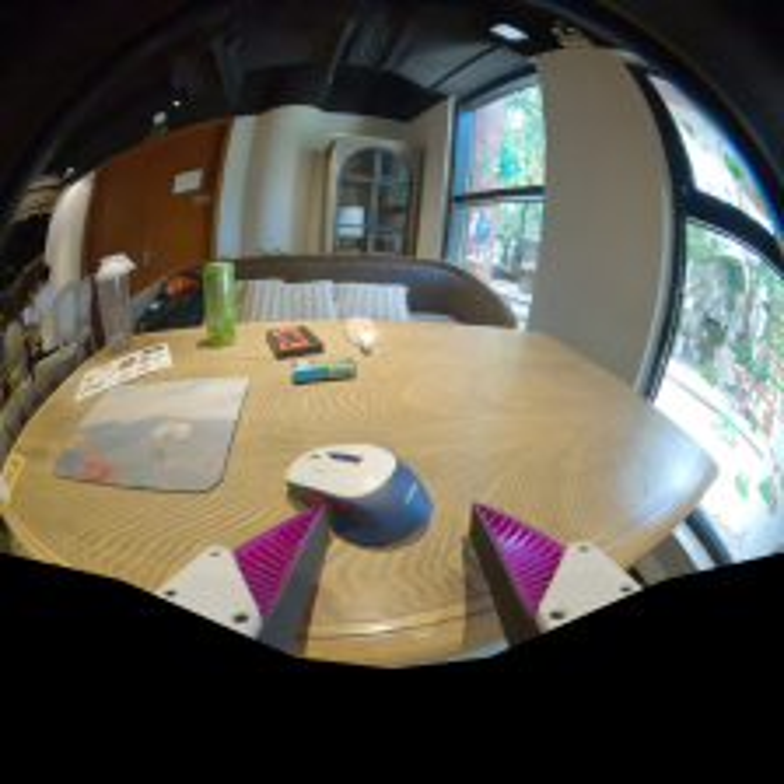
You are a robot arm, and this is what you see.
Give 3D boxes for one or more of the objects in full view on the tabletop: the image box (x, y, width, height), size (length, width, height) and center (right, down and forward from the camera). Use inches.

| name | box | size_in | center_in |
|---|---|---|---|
| white and blue computer mouse | [287, 444, 143, 102] | [3.7, 1.9, 1.8] | [-0.9, 2.8, 7.8] |

